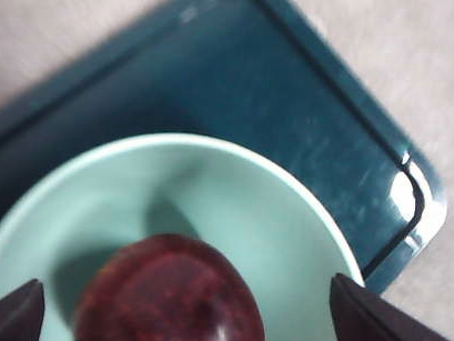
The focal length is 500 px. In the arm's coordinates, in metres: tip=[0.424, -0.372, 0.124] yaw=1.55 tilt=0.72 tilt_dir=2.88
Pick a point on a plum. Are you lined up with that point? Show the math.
Plum: at (168, 333)
Where the gripper would land, going straight down: (172, 301)
Offset right in the picture ~ -0.002 m
Offset up in the picture ~ -0.010 m
Picture right, in the arm's axes = (cos(yaw), sin(yaw)) = (cos(1.55), sin(1.55)) = (0.021, 1.000)
Picture up, in the arm's axes = (-sin(yaw), cos(yaw)) = (-1.000, 0.021)
Move = offset right * picture right + offset up * picture up = -0.002 * (0.021, 1.000) + (-0.010) * (-1.000, 0.021) = (0.010, -0.002) m
Target = tip + move = (0.424, -0.372) + (0.010, -0.002) = (0.434, -0.374) m
Length of the move = sqrt(0.010**2 + (-0.002)**2) = 0.010 m
Lined up (within 0.02 m)? 0.010 < 0.02, so yes
